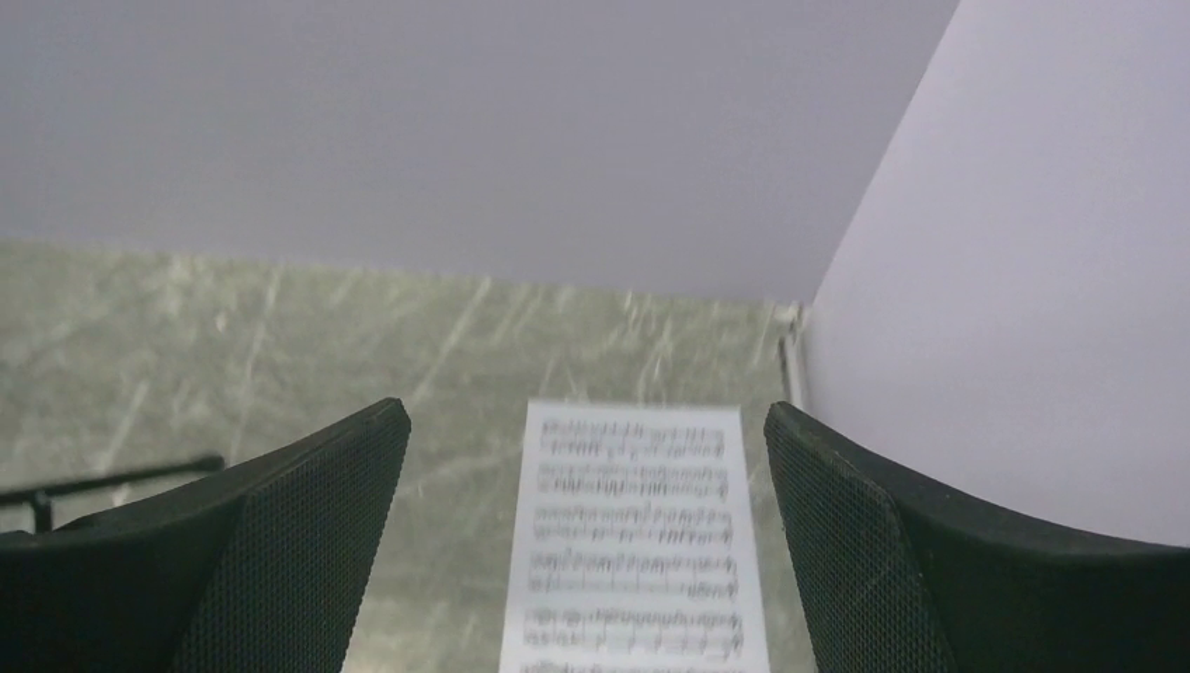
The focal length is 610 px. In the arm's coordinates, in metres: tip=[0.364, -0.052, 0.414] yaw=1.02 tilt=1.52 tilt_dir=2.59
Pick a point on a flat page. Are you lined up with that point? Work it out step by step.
Flat page: pixel (630, 547)
Where the gripper would land if lowered straight down: below the image
Offset right in the image ≈ 0.046 m
Offset up in the image ≈ 0.099 m
Image right, in the arm's axes = (cos(yaw), sin(yaw)) = (cos(1.02), sin(1.02)) = (0.523, 0.852)
Image up, in the arm's axes = (-sin(yaw), cos(yaw)) = (-0.852, 0.523)
Move = offset right · image right + offset up · image up = 0.046 · (0.523, 0.852) + 0.099 · (-0.852, 0.523) = (-0.060, 0.091) m
New position = tip + move = (0.364, -0.052) + (-0.060, 0.091) = (0.304, 0.039) m
Distance to move = √((-0.060)² + 0.091²) = 0.109 m
Lined up (within 0.02 m)? 0.109 ≥ 0.02, so no
